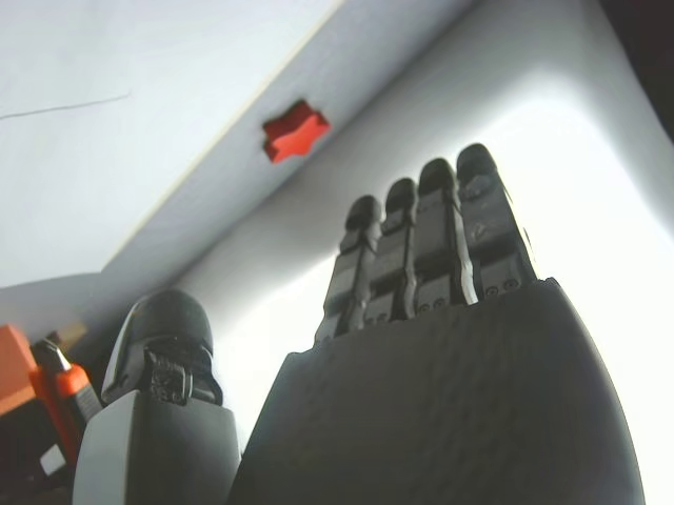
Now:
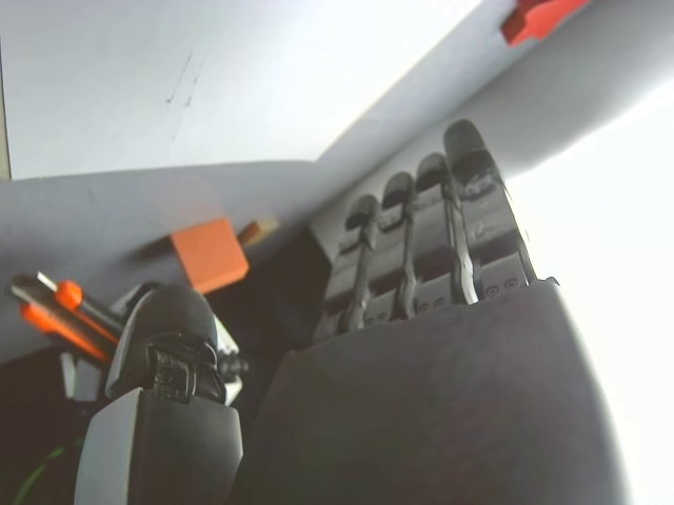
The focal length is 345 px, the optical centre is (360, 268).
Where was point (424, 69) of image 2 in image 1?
[197, 185]
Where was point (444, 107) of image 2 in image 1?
[247, 205]
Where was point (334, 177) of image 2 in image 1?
[144, 275]
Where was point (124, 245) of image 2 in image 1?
out of view
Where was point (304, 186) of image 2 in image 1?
[106, 290]
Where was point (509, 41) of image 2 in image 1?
[271, 160]
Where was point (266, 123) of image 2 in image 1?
[10, 253]
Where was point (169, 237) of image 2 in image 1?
out of view
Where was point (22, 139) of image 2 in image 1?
out of view
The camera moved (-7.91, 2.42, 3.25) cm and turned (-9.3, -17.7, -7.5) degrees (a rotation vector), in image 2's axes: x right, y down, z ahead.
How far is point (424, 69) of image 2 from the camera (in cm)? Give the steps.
In image 1: (197, 185)
Lens distortion: small
With the camera's turn undone = (197, 185) rotated by (9.3, 17.7, 7.5) degrees = (324, 119)
Shift in x = 324 - 424 = -100 px
Pixels from centre = 324 - 360 = -36 px
Depth = (focal length · move right - pixels from centre · move ahead) / shift = (345 · (-7.91) - (-36) · 3.25) / (-100) = (-2728.95 - (-117)) / (-100) = -2611.95 / (-100) = 26.1 cm
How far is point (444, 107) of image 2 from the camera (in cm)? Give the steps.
In image 1: (247, 205)
Lens distortion: small
With the camera's turn undone = (247, 205) rotated by (9.3, 17.7, 7.5) degrees = (368, 142)
Shift in x = 368 - 444 = -76 px
Pixels from centre = 368 - 360 = 8 px
Depth = (focal length · move right - pixels from centre · move ahead) / shift = (345 · (-7.91) - 8 · 3.25) / (-76) = (-2728.95 - 26) / (-76) = -2754.95 / (-76) = 36.2 cm
